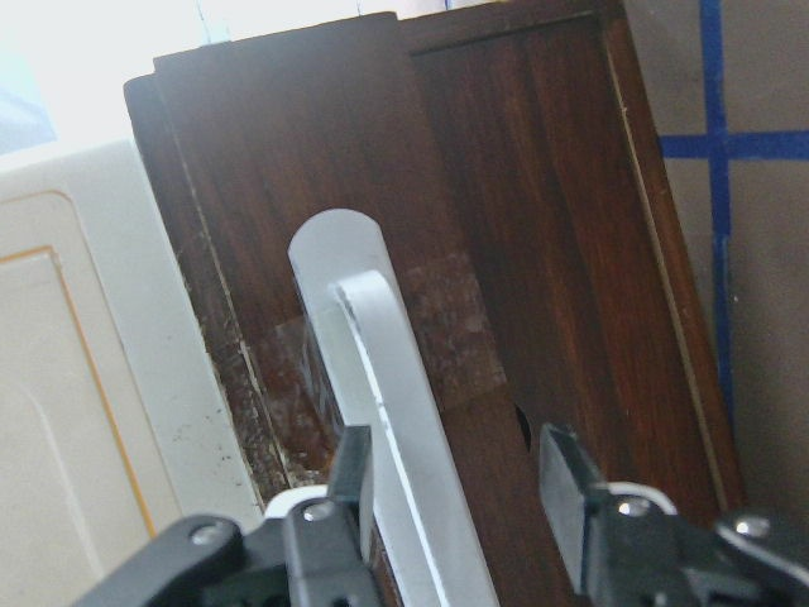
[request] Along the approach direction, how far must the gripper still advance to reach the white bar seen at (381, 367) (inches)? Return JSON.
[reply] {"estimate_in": 0.9}
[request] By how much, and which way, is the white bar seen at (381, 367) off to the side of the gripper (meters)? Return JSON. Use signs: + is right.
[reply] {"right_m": -0.022}
